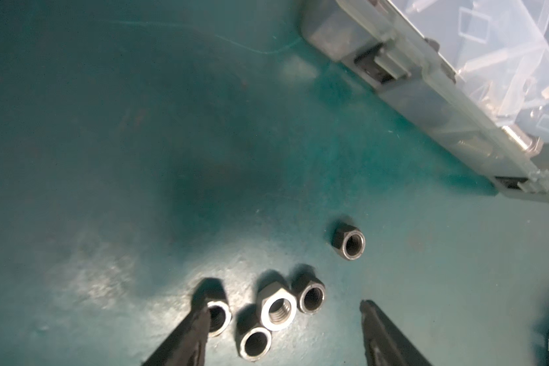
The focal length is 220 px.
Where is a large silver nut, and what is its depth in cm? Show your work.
Pixel: (275, 299)
Edges: (259, 291), (291, 323)
Apparent size = √((291 - 259)² + (323 - 291)²) = 45 px
Real size ≈ 2.8 cm
Distance = focal length × real size / apparent size = 220 × 2.8 / 45 = 13.7 cm
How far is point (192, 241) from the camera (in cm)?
12.6
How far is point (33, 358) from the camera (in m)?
0.10
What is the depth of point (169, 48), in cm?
11.4
